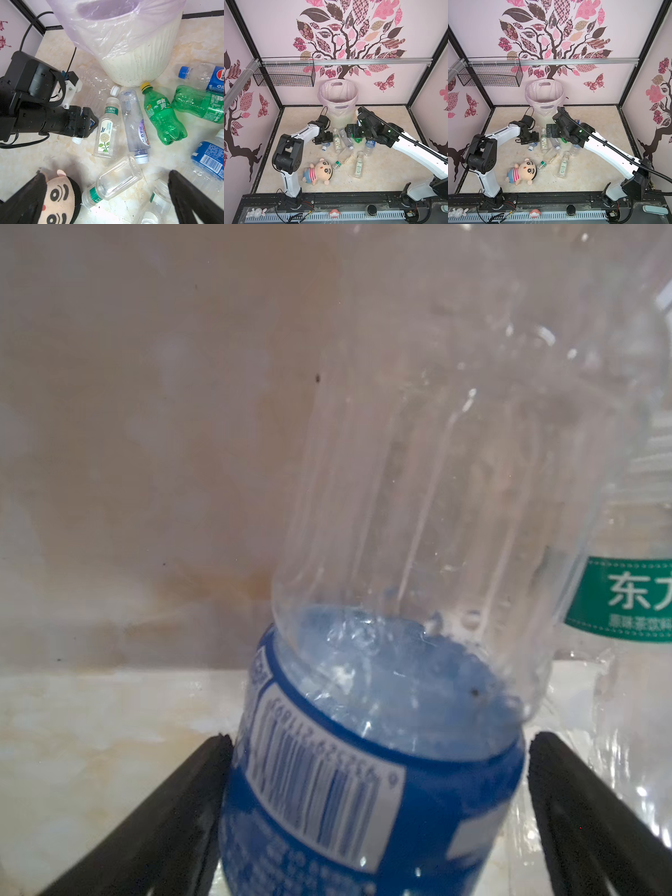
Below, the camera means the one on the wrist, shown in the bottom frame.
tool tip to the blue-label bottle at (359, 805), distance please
3.7 centimetres
